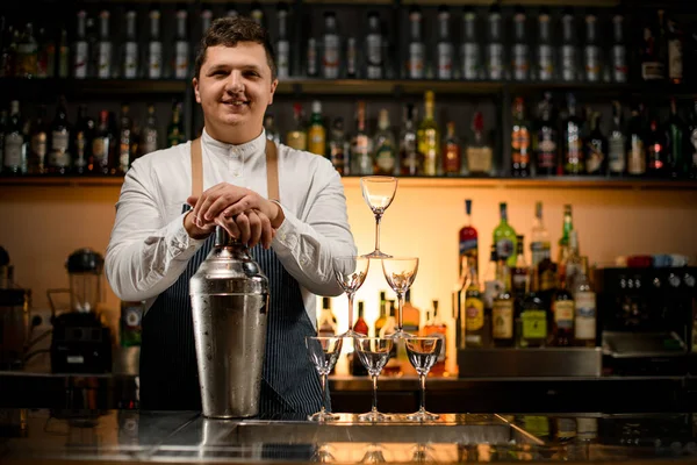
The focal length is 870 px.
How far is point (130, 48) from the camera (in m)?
3.10
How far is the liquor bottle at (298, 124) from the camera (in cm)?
308.6
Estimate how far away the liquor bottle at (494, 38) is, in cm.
311.7
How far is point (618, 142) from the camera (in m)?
3.07
